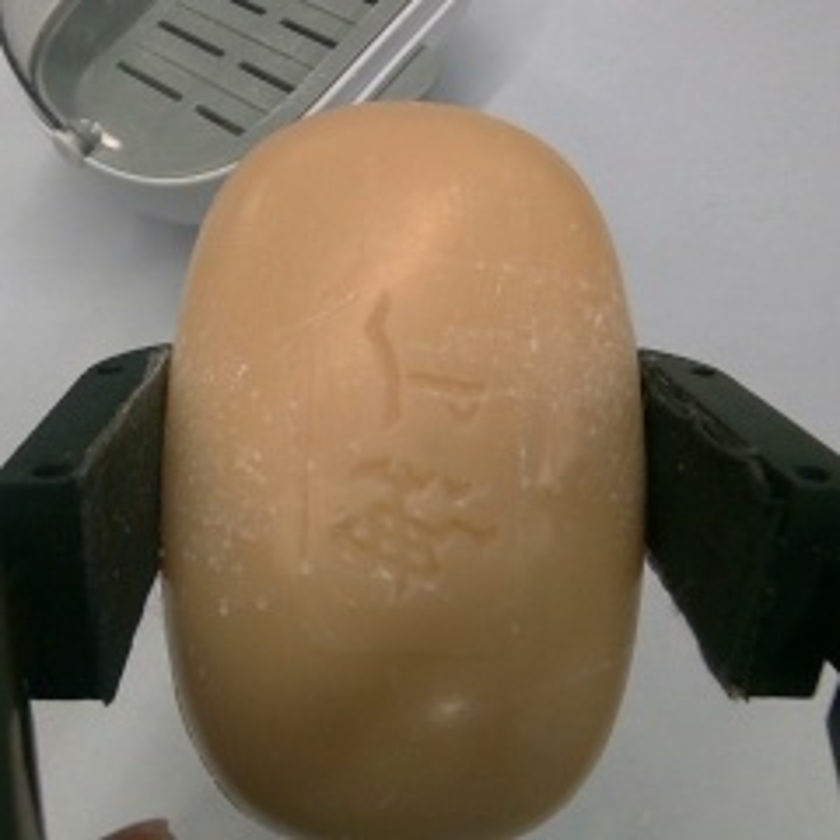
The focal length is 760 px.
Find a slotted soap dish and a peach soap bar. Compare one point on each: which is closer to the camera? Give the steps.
Slotted soap dish: pixel (162, 78), depth: about 19.2 cm
Peach soap bar: pixel (404, 425), depth: about 8.2 cm
Depths: 8.2 < 19.2
Closer: peach soap bar
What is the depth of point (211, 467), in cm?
8.7
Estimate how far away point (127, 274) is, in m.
0.221
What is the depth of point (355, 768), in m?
0.080
